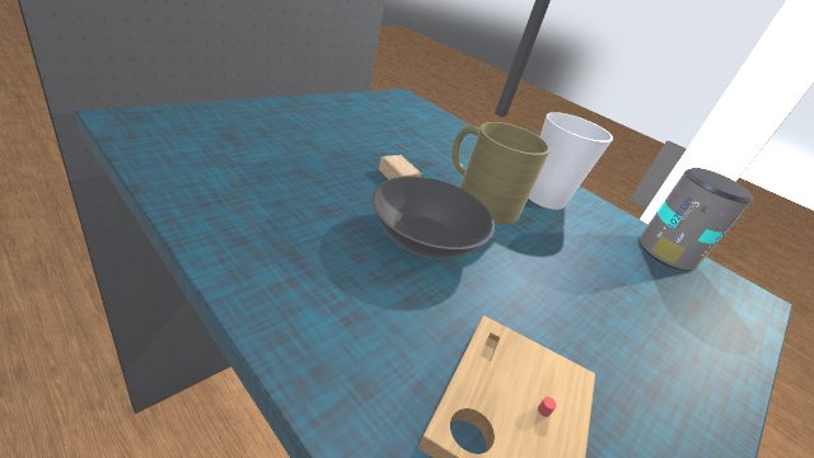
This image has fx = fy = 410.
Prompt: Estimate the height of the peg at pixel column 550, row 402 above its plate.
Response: ~1.0 cm

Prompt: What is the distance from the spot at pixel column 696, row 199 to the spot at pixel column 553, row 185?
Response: ~15.7 cm

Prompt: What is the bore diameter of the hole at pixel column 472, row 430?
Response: ~3.0 cm

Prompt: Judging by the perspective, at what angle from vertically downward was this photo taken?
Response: ~55 degrees

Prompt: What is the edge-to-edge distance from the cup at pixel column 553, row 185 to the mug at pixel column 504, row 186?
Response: ~2.3 cm

